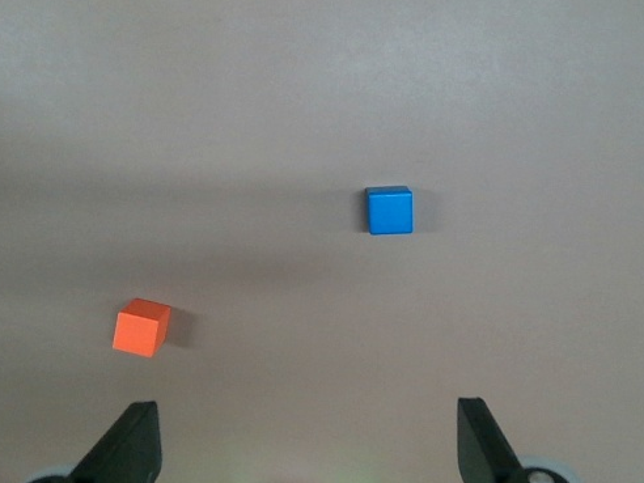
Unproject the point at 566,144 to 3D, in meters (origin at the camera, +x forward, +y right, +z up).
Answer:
(0.596, 0.296, 0.117)

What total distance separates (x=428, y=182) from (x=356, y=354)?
244mm

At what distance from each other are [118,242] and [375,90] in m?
0.37

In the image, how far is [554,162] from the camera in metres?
0.60

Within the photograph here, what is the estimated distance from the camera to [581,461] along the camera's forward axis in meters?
0.70

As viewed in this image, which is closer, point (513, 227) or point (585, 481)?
point (513, 227)

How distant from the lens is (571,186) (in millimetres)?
608

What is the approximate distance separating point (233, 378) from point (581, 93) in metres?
0.57

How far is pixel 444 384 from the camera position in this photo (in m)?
0.68

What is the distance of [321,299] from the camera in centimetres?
65.6

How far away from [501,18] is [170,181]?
1.433 ft

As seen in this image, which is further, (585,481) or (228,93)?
(585,481)

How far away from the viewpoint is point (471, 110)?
0.59m

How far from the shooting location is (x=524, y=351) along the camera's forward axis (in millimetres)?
665

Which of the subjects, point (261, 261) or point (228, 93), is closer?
point (228, 93)

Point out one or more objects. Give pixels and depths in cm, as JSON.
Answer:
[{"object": "orange cube", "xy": [142, 329], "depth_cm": 62.4}, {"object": "blue cube", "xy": [389, 208], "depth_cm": 57.4}]

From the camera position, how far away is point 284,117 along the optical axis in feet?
1.97

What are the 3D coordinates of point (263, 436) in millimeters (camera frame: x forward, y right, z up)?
(710, -80, -268)
